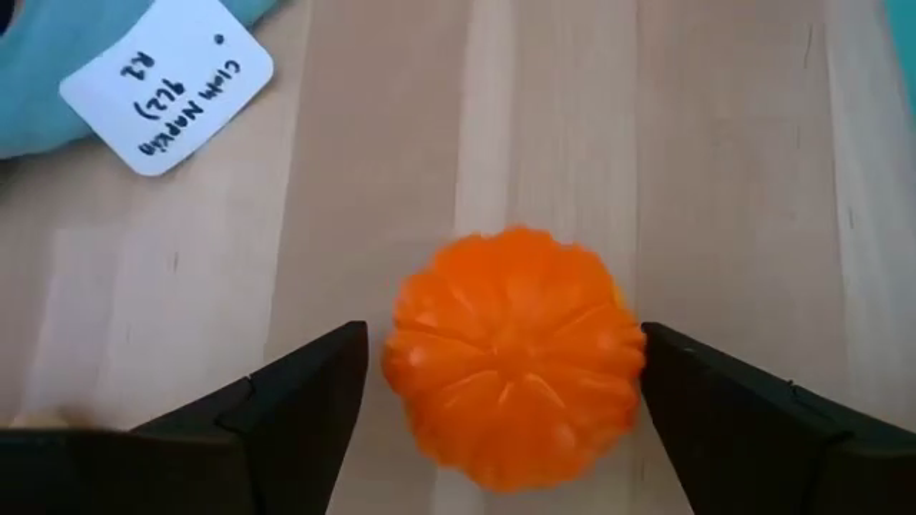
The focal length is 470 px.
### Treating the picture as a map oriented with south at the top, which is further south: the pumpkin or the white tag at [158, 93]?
the white tag

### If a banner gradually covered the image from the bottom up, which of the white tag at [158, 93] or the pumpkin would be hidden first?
the pumpkin

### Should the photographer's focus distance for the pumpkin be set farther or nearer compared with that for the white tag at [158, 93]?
nearer

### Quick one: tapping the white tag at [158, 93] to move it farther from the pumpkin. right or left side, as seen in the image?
right

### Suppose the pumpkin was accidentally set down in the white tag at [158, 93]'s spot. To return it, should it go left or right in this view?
right

